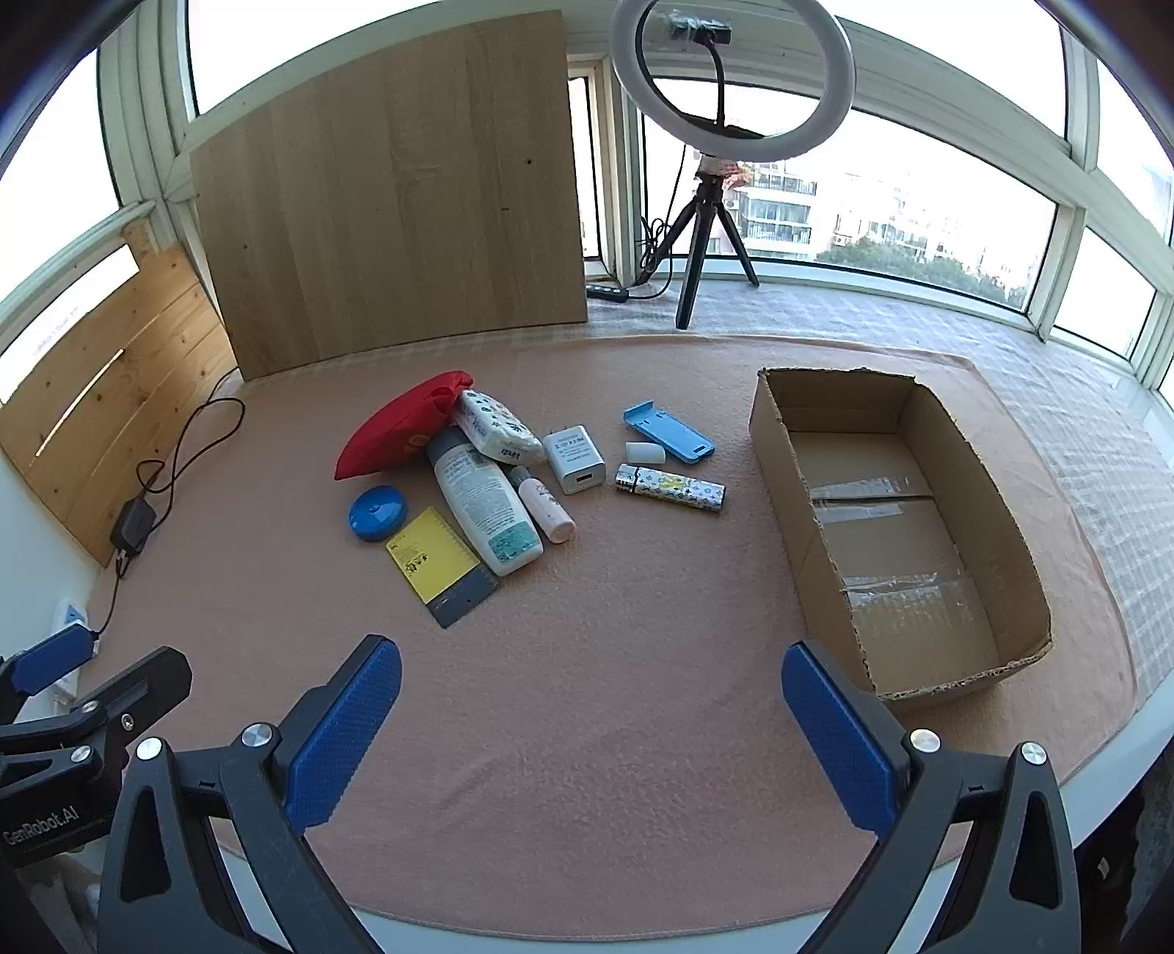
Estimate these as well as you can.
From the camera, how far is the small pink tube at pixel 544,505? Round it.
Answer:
31 cm
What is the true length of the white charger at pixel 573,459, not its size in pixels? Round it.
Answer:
5 cm
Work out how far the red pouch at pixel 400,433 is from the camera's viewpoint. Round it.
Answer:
32 cm
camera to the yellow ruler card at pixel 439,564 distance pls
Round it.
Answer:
31 cm
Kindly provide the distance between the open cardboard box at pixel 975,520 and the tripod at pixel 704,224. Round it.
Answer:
42 cm
